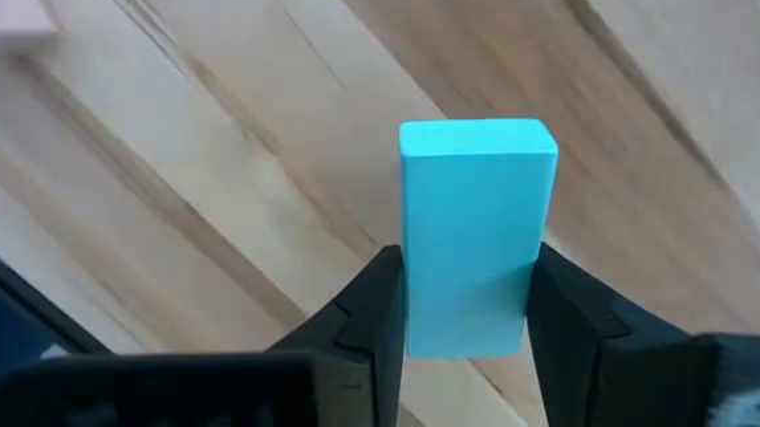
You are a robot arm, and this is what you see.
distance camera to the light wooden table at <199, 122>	13.7 cm
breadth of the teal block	2.9 cm
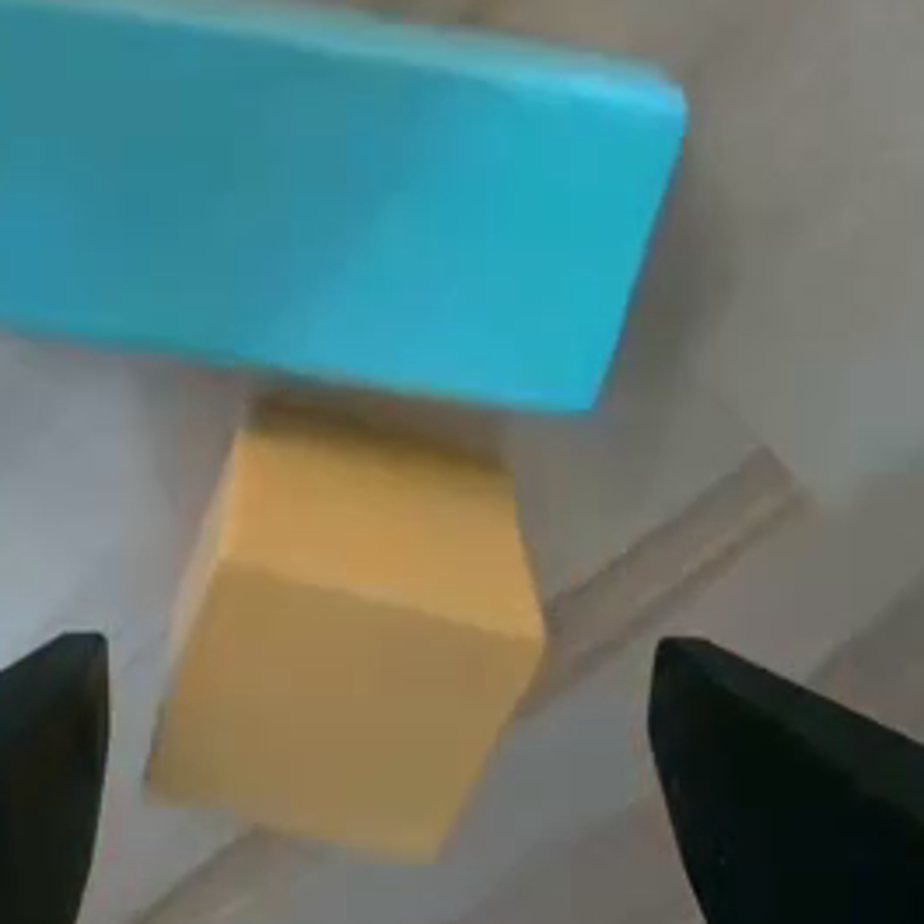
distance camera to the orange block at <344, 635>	9.7 cm
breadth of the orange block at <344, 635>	3.0 cm
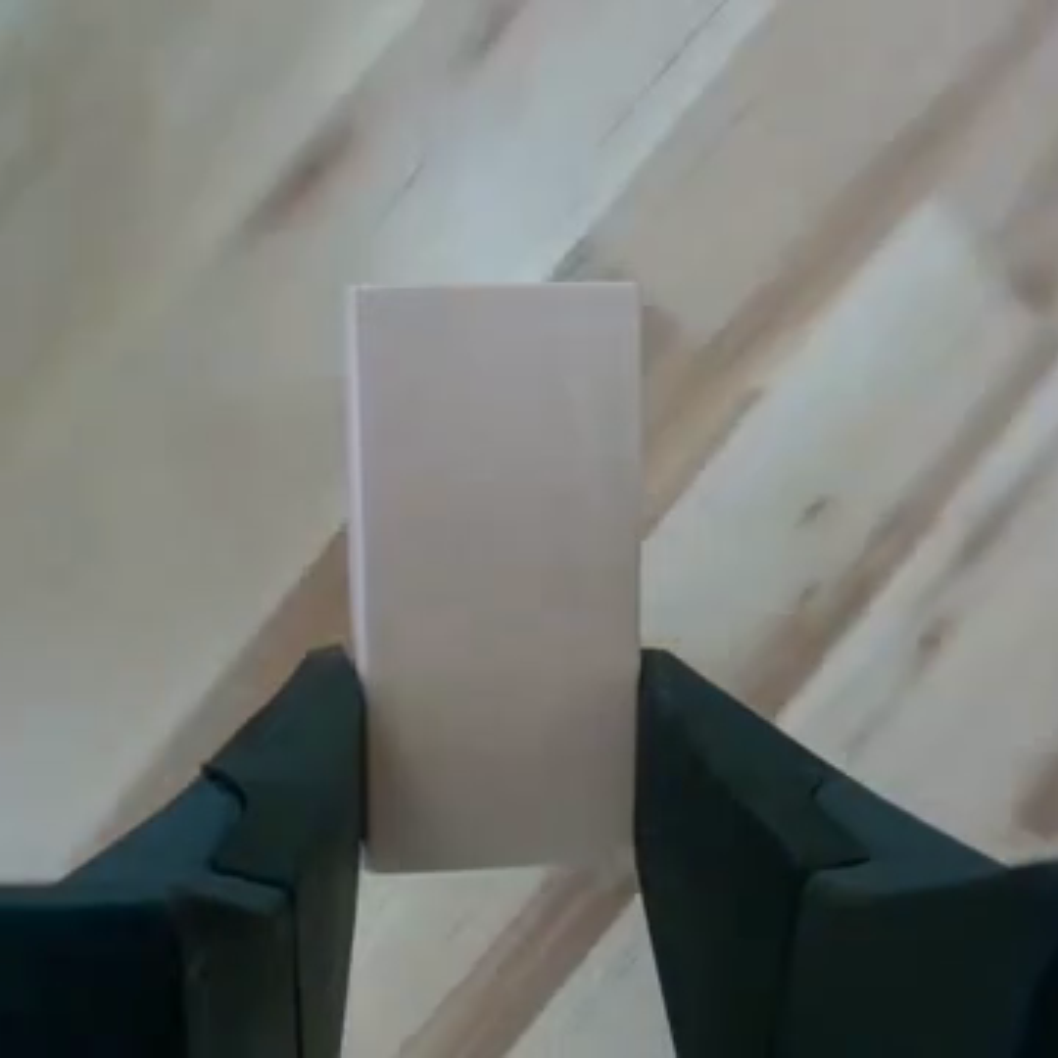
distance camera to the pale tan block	9.9 cm
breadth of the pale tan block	3.0 cm
